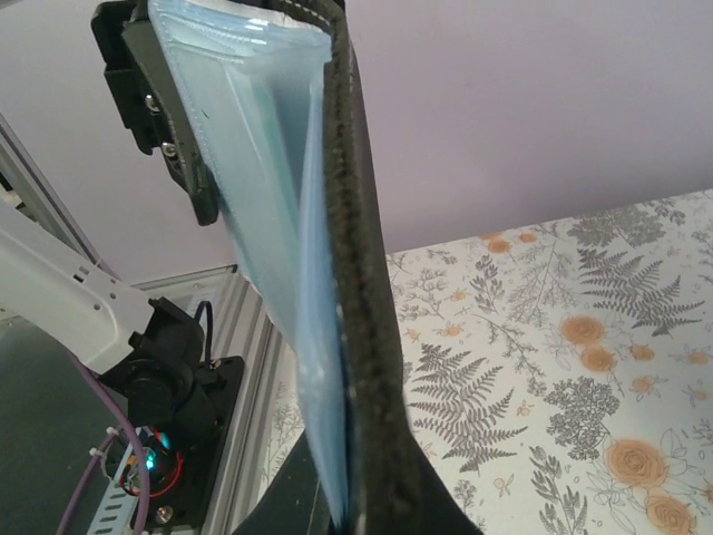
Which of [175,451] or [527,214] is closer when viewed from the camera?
[175,451]

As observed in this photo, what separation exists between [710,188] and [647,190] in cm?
8.5

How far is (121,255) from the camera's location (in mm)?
751

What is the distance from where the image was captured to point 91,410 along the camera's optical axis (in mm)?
567

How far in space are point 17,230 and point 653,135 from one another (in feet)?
2.298

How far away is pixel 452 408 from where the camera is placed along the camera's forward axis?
0.449 metres

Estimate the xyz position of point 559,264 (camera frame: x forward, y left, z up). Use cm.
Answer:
(57.1, -24.2, 0.3)

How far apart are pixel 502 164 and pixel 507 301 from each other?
204 mm

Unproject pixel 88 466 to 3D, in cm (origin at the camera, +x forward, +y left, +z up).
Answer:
(49.2, 28.0, -20.8)

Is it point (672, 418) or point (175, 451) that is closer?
point (672, 418)

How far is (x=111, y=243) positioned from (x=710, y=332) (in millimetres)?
775

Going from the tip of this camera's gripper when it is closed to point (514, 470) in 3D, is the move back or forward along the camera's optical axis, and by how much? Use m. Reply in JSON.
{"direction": "forward", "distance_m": 0.292}

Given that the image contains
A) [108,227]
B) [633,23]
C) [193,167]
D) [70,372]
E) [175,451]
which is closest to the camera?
[193,167]

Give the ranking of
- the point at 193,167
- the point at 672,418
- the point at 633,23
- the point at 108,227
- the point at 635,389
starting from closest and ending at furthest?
the point at 193,167, the point at 672,418, the point at 635,389, the point at 633,23, the point at 108,227

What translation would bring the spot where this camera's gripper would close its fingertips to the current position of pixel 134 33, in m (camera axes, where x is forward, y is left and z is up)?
(0.071, 0.079, 0.116)

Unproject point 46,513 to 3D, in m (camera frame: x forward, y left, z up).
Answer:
(0.465, 0.308, -0.244)

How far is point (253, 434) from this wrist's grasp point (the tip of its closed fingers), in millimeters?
426

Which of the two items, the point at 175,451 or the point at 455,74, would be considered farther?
the point at 455,74

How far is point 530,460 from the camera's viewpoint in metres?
0.390

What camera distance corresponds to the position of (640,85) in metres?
0.578

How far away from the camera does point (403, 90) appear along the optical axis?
1.931 ft

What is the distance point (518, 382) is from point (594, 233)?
0.256 m

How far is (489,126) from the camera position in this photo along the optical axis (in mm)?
612

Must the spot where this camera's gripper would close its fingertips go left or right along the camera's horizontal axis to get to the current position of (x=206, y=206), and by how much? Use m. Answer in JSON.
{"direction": "left", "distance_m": 0.049}

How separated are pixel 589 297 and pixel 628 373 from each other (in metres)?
0.108

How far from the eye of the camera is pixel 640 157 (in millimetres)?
631

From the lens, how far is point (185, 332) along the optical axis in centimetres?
43.3
